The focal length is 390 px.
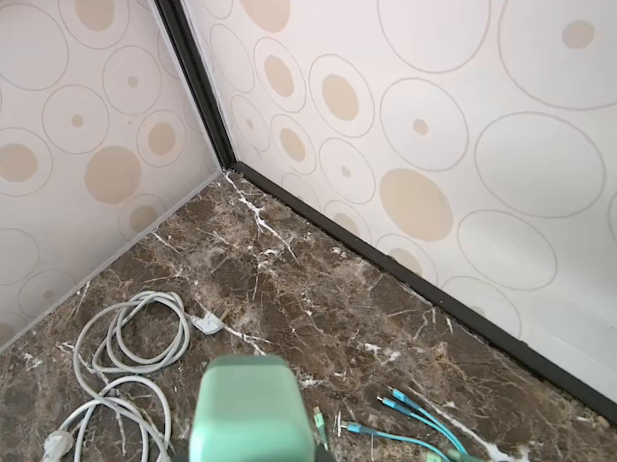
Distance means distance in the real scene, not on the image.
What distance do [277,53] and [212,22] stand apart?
0.142 meters

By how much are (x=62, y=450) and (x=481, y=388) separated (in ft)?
1.720

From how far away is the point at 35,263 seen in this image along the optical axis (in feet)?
2.074

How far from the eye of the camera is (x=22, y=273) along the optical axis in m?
0.622

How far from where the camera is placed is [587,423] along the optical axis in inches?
17.05

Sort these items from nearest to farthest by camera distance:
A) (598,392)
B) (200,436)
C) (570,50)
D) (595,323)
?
(200,436) → (570,50) → (595,323) → (598,392)

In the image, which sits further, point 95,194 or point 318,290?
point 95,194

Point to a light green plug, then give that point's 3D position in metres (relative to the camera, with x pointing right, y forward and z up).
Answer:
(248, 437), at (-0.012, 0.075, -0.039)

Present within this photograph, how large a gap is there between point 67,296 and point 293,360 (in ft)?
1.612

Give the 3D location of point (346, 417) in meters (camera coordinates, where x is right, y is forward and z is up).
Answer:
(0.042, 0.462, -0.209)

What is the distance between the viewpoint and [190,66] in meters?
0.674

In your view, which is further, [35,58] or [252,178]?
[252,178]

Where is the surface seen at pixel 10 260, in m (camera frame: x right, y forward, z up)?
(-0.514, 0.599, -0.048)

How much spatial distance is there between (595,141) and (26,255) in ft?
2.525

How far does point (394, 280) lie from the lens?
1.867 feet

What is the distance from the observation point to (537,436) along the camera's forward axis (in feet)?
1.408

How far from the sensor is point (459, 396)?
1.517ft

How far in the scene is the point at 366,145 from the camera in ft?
1.695
